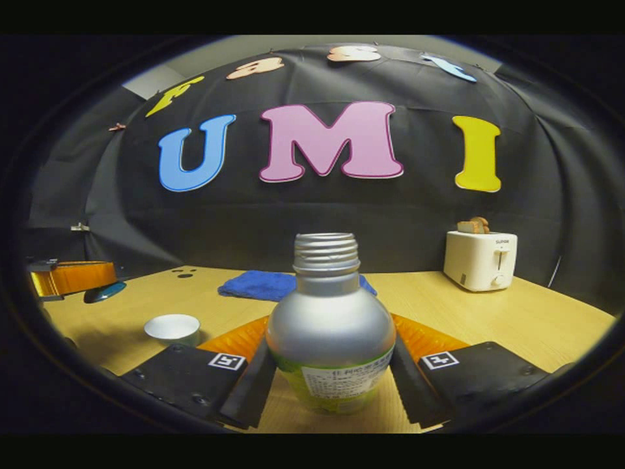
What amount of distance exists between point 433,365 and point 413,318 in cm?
26.0

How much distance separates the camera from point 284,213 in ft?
1.913

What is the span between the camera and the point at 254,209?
0.597 m

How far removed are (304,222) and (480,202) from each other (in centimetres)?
50.7

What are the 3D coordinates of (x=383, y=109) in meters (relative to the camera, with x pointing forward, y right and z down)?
(0.474, 0.186, -0.398)

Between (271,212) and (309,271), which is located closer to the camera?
(309,271)

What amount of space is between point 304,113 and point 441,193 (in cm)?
44.8

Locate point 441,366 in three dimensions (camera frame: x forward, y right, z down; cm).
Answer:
(5.8, 5.2, 5.9)

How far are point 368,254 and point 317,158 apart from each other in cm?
31.9

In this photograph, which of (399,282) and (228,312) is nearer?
(228,312)

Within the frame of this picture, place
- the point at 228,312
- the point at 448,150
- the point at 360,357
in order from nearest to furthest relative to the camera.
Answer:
1. the point at 360,357
2. the point at 228,312
3. the point at 448,150

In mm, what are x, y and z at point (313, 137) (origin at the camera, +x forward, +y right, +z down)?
(524, -1, -296)

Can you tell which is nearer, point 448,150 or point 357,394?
point 357,394

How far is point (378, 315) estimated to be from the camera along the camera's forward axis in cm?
9.1

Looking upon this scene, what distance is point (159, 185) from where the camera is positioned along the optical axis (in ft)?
2.001

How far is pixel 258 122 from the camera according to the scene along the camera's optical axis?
0.551 metres

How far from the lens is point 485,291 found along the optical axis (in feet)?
1.102

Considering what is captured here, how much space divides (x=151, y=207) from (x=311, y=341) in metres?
0.819

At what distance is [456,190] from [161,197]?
94.6 cm

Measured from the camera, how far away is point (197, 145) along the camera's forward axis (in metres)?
0.598

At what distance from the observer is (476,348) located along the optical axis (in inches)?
2.46

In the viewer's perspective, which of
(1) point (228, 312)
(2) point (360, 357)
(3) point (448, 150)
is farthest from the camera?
(3) point (448, 150)

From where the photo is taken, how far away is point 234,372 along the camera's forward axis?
0.063 metres
